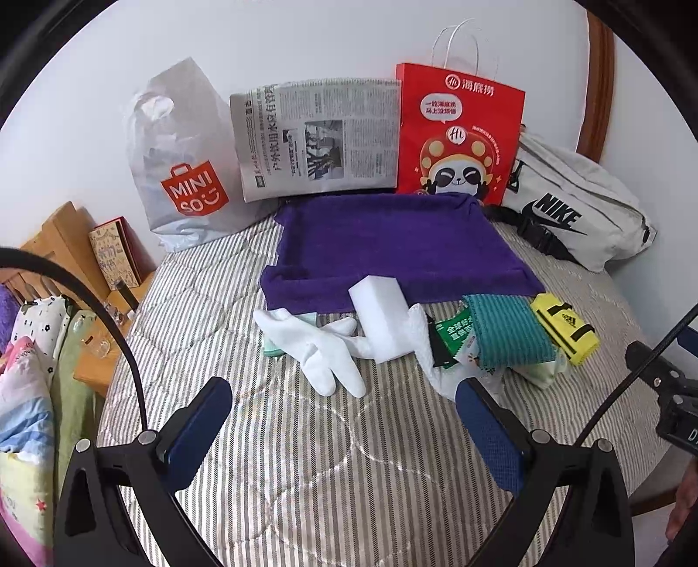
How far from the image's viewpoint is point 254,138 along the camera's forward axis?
13.72 inches

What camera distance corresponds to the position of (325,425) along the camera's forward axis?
0.233 metres

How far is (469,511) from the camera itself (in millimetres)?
165

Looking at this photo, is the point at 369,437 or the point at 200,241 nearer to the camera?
the point at 369,437

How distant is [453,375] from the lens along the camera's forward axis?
0.246 metres

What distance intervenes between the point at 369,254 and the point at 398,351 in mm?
181

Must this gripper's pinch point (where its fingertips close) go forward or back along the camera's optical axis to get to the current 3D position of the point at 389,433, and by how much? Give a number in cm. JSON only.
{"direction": "forward", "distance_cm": 9.5}

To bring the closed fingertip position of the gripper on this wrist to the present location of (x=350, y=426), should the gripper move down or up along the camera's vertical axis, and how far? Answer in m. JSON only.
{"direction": "down", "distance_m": 0.081}

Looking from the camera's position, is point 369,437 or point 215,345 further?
point 215,345

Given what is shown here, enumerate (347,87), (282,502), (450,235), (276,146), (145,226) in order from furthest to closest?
(145,226)
(450,235)
(276,146)
(347,87)
(282,502)

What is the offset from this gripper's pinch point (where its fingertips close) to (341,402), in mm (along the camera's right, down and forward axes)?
(-3, 62, 118)

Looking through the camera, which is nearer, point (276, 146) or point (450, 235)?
point (276, 146)

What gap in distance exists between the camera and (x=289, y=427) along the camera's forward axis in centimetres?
23.2

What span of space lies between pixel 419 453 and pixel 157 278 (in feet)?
1.508

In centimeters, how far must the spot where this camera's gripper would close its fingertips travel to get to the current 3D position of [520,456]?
9.1

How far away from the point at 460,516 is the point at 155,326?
1.416 feet

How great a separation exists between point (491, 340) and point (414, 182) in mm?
322

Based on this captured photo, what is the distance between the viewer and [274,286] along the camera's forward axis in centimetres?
29.9

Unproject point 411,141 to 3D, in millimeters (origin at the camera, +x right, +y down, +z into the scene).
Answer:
(113, -273, 383)

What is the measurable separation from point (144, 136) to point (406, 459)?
48.8cm

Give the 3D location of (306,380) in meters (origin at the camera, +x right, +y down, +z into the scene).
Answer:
(-0.039, 0.080, 0.265)

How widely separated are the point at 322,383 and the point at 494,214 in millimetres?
459

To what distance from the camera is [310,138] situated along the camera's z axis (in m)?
0.373

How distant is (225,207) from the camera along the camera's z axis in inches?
15.06

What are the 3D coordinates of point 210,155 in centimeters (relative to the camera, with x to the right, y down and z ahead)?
(-18.7, -20.6, 29.7)

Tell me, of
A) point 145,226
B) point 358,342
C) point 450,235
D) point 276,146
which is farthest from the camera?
point 145,226

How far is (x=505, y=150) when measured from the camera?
37.0 centimetres
